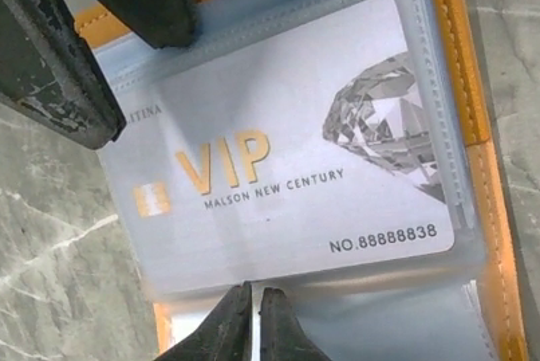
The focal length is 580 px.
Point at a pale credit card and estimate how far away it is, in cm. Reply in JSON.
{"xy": [268, 161], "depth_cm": 13.4}
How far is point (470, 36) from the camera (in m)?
0.123
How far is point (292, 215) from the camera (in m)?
0.135
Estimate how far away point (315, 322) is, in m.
0.141
